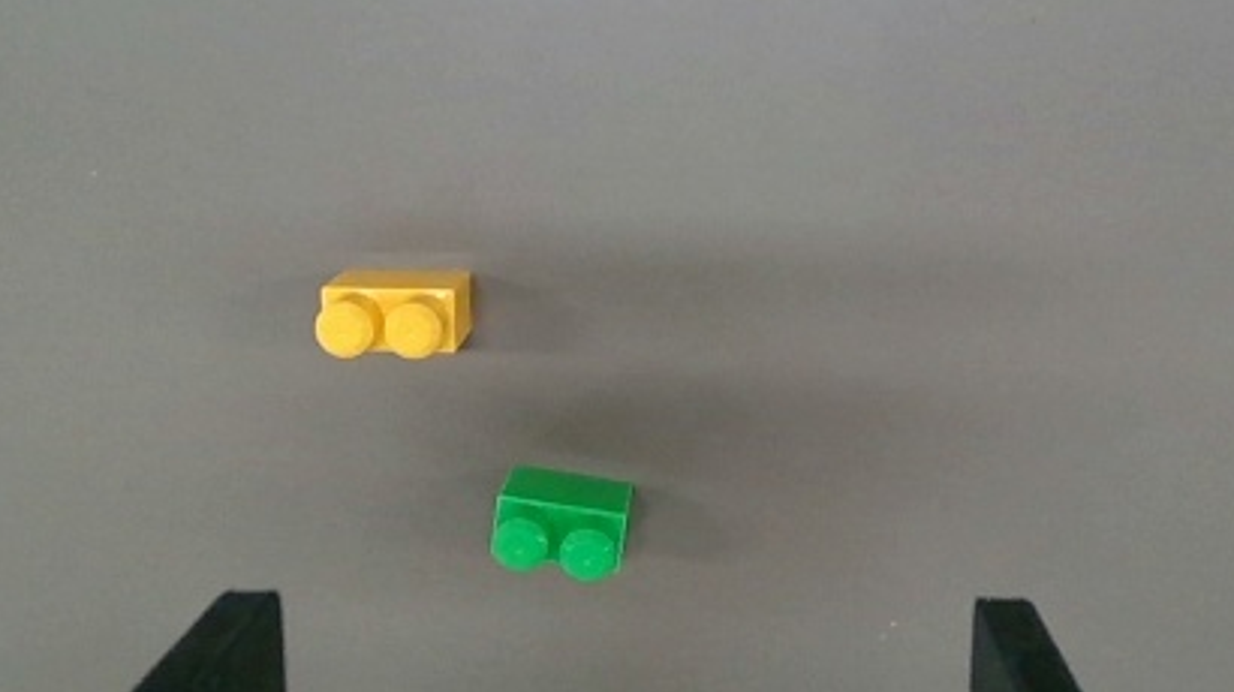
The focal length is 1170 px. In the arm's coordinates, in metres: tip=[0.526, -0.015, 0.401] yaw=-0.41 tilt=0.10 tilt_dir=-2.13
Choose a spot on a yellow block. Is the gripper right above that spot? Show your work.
Yellow block: at (380, 311)
Going straight down, the gripper lands at: (699, 150)
Offset right in the picture ≈ -0.145 m
Offset up in the picture ≈ -0.063 m
Picture right, in the arm's axes = (cos(yaw), sin(yaw)) = (cos(-0.41), sin(-0.41)) = (0.917, -0.399)
Picture up, in the arm's axes = (-sin(yaw), cos(yaw)) = (0.399, 0.917)
Move = offset right × picture right + offset up × picture up = -0.145 × (0.917, -0.399) + (-0.063) × (0.399, 0.917) = (-0.158, 0.000) m
New position = tip + move = (0.526, -0.015) + (-0.158, 0.000) = (0.368, -0.015) m
Distance to move = √((-0.158)² + 0.000²) = 0.158 m
Lined up (within 0.02 m)? 0.158 ≥ 0.02, so no
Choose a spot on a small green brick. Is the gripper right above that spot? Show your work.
Small green brick: at (561, 515)
Going straight down, the gripper lands at: (699, 150)
Offset right in the picture ≈ -0.068 m
Offset up in the picture ≈ -0.166 m
Picture right, in the arm's axes = (cos(yaw), sin(yaw)) = (cos(-0.41), sin(-0.41)) = (0.917, -0.399)
Picture up, in the arm's axes = (-sin(yaw), cos(yaw)) = (0.399, 0.917)
Move = offset right × picture right + offset up × picture up = -0.068 × (0.917, -0.399) + (-0.166) × (0.399, 0.917) = (-0.129, -0.125) m
New position = tip + move = (0.526, -0.015) + (-0.129, -0.125) = (0.397, -0.140) m
Distance to move = √((-0.129)² + (-0.125)²) = 0.180 m
Lined up (within 0.02 m)? 0.180 ≥ 0.02, so no
